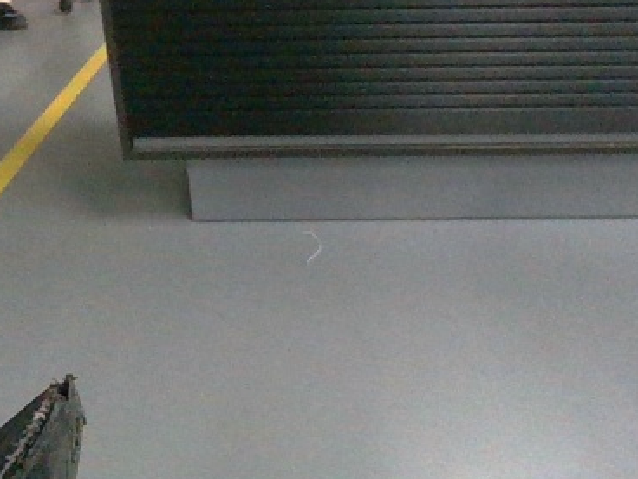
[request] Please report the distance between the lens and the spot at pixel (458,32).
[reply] About 1039 mm
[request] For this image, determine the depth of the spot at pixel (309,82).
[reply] About 1073 mm
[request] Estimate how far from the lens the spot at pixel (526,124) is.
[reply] About 1113 mm
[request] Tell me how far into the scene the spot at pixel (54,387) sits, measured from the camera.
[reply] About 96 mm
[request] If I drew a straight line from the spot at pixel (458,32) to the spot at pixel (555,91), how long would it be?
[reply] About 184 mm
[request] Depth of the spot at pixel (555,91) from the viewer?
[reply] About 1087 mm
